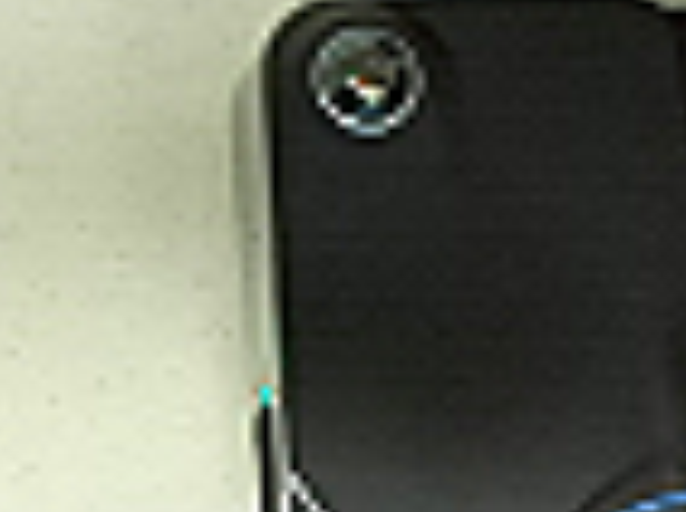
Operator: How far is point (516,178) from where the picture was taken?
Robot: Somewhere near 45.0 centimetres.
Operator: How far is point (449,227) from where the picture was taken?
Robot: Somewhere near 44.4 centimetres.
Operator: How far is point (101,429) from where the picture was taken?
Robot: Somewhere near 73.0 centimetres.
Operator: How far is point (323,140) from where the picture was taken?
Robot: Somewhere near 45.6 centimetres.
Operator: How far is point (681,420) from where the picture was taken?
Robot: Somewhere near 40.8 centimetres.
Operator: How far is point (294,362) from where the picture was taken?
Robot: Somewhere near 43.1 centimetres.
